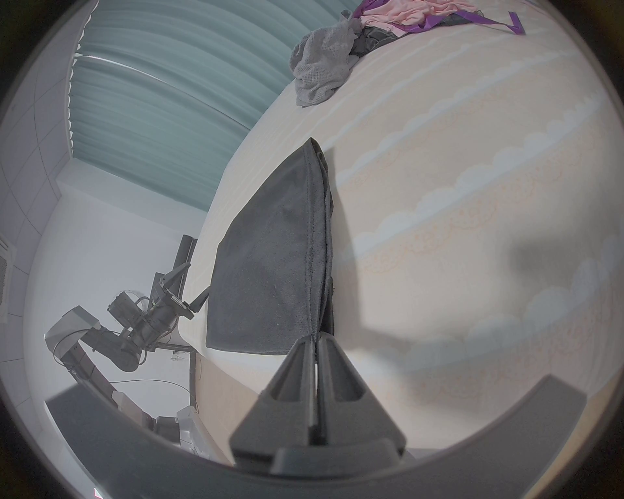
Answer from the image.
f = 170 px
Which is nearer to us in this shot, the spot at pixel (383, 189) or the spot at pixel (178, 217)? Reply in plain English. Answer: Between the spot at pixel (178, 217) and the spot at pixel (383, 189), the nearer to the camera turns out to be the spot at pixel (383, 189).
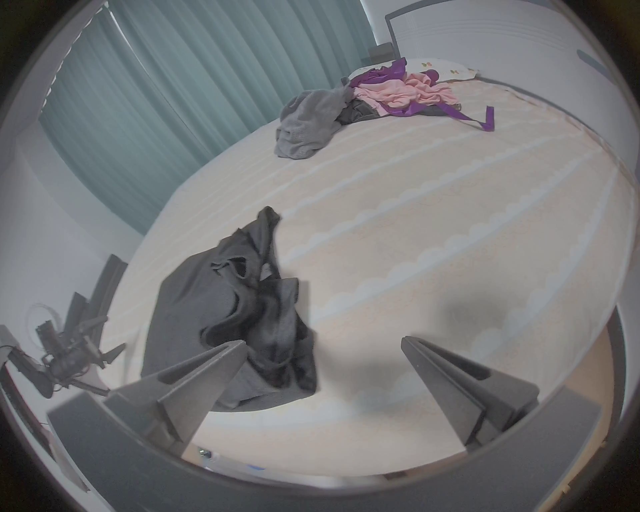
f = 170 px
Which is nearer to us in this shot, the spot at pixel (345, 101) or the spot at pixel (377, 187)? Reply in plain English. Answer: Between the spot at pixel (377, 187) and the spot at pixel (345, 101), the nearer to the camera turns out to be the spot at pixel (377, 187).
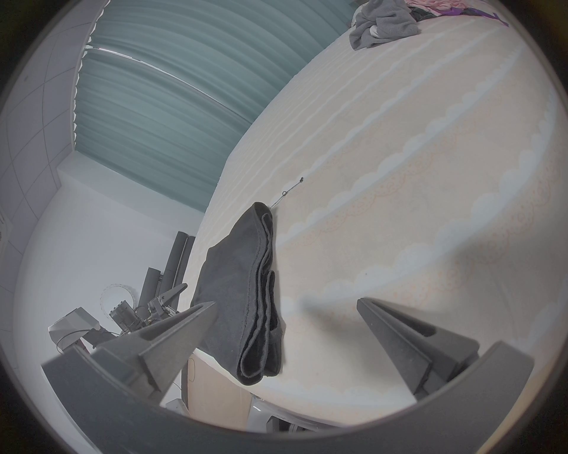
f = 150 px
Which is nearer to us in this shot, the spot at pixel (343, 122) or the spot at pixel (381, 245)? Reply in plain English. Answer: Between the spot at pixel (381, 245) and the spot at pixel (343, 122), the nearer to the camera turns out to be the spot at pixel (381, 245).
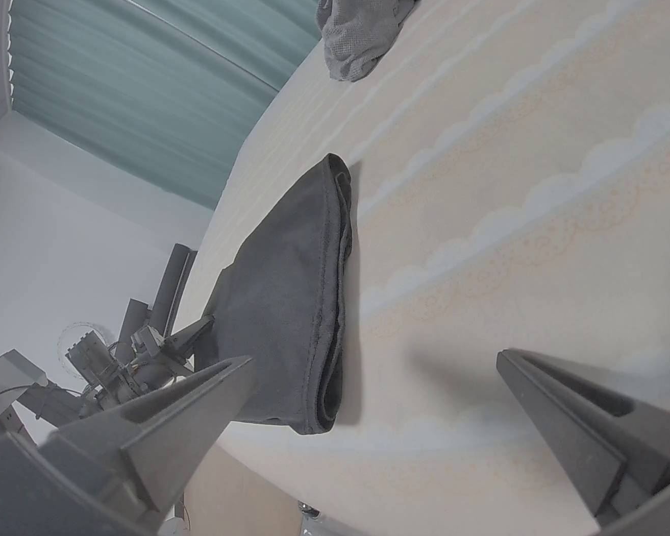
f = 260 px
Which is nearer to us in this shot, the spot at pixel (155, 359) or the spot at pixel (151, 135)? Reply in plain English. Answer: Between the spot at pixel (151, 135) and the spot at pixel (155, 359), the nearer to the camera turns out to be the spot at pixel (155, 359).
